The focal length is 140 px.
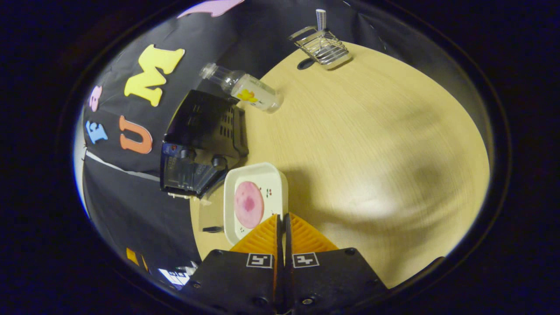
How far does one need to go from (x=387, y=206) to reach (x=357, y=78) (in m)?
0.219

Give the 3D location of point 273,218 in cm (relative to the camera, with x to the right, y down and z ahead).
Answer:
(-0.7, 6.6, 13.1)

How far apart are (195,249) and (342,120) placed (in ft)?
4.989

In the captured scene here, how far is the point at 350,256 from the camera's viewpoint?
5.7cm

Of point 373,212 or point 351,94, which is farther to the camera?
point 351,94

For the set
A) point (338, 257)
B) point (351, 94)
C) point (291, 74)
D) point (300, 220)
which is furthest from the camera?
point (291, 74)

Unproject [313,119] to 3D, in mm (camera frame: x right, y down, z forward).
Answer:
(55, -77, 214)

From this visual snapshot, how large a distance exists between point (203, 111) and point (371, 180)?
360 millimetres

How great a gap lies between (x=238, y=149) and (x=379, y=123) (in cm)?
26.7

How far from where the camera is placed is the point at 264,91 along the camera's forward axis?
0.793ft

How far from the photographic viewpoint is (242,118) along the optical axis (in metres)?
0.391

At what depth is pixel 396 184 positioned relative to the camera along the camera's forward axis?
0.112 metres

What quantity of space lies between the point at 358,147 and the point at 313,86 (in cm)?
16.7

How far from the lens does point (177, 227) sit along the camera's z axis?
0.777 m

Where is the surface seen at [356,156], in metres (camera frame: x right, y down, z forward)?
(0.095, -0.006, 0.155)

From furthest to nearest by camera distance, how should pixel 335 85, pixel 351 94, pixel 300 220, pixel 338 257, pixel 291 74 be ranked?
pixel 291 74 > pixel 335 85 > pixel 351 94 > pixel 300 220 > pixel 338 257

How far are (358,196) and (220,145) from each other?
0.259 meters

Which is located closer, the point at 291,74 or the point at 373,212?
the point at 373,212

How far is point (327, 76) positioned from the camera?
0.212 metres

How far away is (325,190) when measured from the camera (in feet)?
0.568

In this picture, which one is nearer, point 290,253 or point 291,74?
point 290,253

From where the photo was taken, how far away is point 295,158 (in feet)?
0.727

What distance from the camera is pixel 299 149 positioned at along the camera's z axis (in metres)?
0.221
